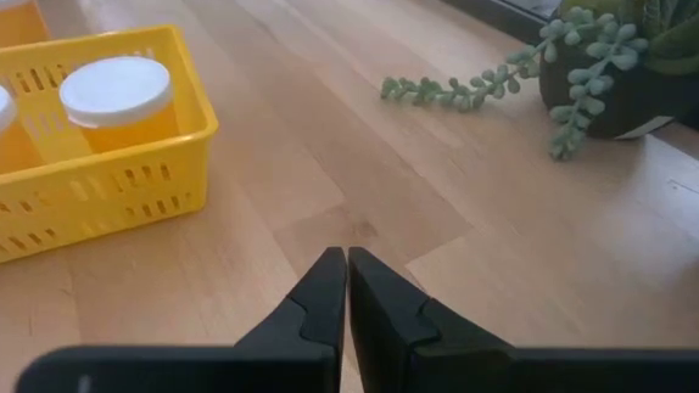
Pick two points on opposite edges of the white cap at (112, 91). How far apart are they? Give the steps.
Physical span ≈ 4.4 cm
Endpoints: (61, 98), (170, 84)
Apparent span = sqrt((170 - 61)^2 + (98 - 84)^2) = 110 px
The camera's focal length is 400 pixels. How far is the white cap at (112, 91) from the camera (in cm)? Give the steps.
Distance = focal length * physical span / apparent span = 400 * 4.4 / 110 = 16.0 cm
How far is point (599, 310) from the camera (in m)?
0.179
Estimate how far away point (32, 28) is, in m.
0.261
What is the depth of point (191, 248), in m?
0.198
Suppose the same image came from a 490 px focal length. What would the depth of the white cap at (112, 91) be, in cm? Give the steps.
Distance = focal length * physical span / apparent span = 490 * 4.4 / 110 = 19.6 cm
